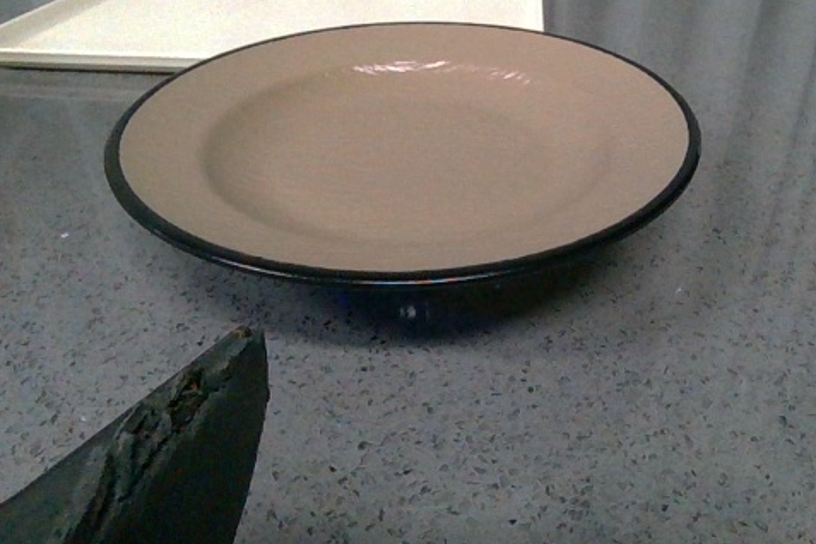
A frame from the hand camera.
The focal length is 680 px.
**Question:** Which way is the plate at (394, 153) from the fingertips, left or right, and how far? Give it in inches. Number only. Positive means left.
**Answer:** 1.7

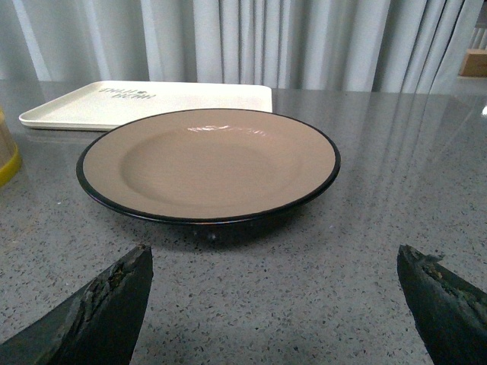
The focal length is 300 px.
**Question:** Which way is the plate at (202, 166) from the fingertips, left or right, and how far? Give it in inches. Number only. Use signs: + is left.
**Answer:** 2.0

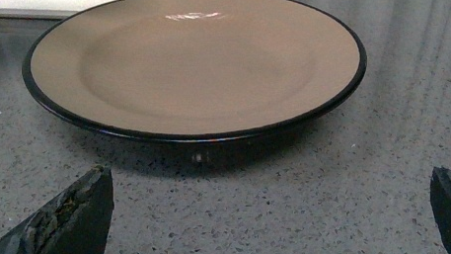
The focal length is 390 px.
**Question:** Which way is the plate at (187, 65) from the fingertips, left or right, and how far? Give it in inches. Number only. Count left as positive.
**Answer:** 1.7

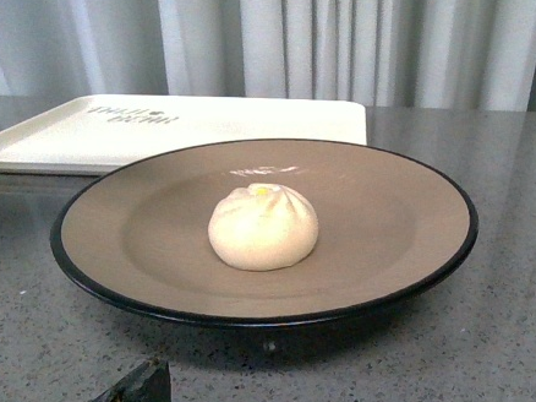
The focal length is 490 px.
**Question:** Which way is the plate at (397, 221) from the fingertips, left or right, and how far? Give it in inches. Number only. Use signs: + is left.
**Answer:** -1.5

